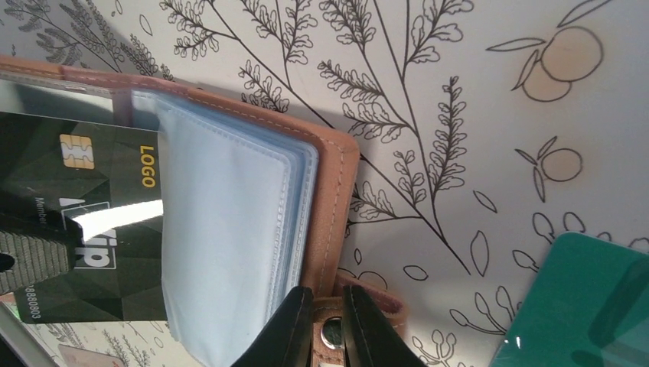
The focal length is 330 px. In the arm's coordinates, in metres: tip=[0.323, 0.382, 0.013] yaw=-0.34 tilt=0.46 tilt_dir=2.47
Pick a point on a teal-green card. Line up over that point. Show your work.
Teal-green card: pixel (580, 326)
Where the gripper would land: (332, 303)
Gap right in the picture ≈ 0.059 m
Gap up in the picture ≈ 0.008 m (measured parallel to the ground, though from here the point appears below the landing spot)
Picture right, in the arm's axes = (cos(yaw), sin(yaw)) = (cos(-0.34), sin(-0.34)) = (0.943, -0.333)
Picture up, in the arm's axes = (-sin(yaw), cos(yaw)) = (0.333, 0.943)
Move = gap right × picture right + gap up × picture up = 0.059 × (0.943, -0.333) + 0.008 × (0.333, 0.943) = (0.058, -0.012) m
New position = tip + move = (0.323, 0.382) + (0.058, -0.012) = (0.381, 0.370) m
Length of the move = √(0.058² + (-0.012)²) = 0.059 m
Lined up to begin with (within 0.02 m)? 0.059 ≥ 0.02, so no
